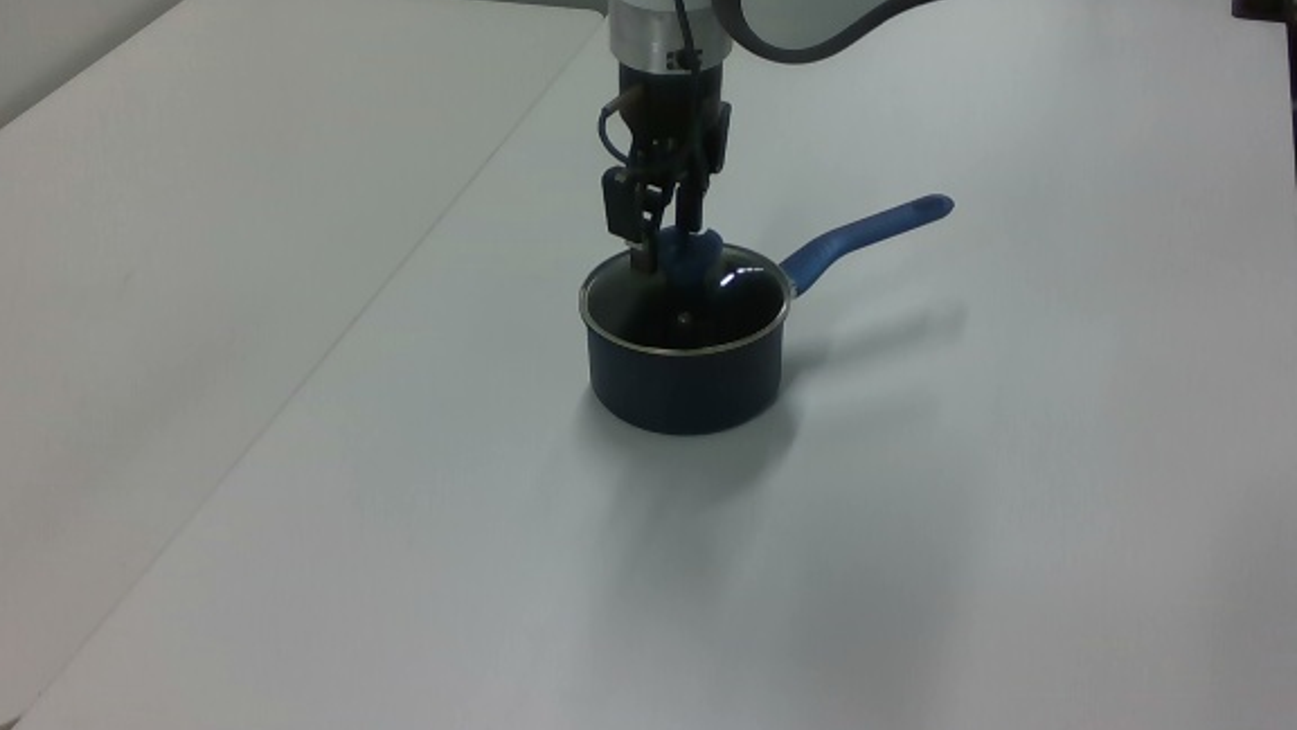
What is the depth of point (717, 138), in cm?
105.8
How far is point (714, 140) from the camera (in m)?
1.060
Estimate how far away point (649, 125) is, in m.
0.968
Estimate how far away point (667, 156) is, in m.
0.998
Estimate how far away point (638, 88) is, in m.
0.957
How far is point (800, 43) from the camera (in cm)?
80.7
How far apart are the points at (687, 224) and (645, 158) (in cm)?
12.5
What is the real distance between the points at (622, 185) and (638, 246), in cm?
7.3
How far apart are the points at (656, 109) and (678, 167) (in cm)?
6.0
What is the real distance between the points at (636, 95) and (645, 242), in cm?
12.0
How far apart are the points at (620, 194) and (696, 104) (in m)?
0.083
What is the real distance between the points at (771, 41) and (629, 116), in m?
0.184
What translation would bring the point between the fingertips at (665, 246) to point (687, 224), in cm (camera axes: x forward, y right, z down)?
1.6, 1.9, -1.9
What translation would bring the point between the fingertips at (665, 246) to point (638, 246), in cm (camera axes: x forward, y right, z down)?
-4.6, -2.3, 0.3
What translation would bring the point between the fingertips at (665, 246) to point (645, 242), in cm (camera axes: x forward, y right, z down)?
-4.9, -1.8, -0.1
